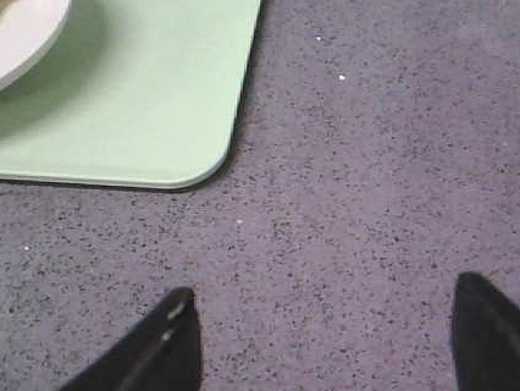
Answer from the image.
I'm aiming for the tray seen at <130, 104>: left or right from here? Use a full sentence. The side of the gripper that the tray seen at <130, 104> is on is the left.
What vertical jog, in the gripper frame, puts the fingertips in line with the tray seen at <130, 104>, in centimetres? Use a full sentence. The TCP, moving up or down in the tool frame to center on the tray seen at <130, 104>, needs to go 4.1 cm down.
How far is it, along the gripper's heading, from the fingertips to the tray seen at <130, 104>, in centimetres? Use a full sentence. Along the gripper's pointing direction, the tray seen at <130, 104> lies ahead of the fingertips by 31.1 cm.
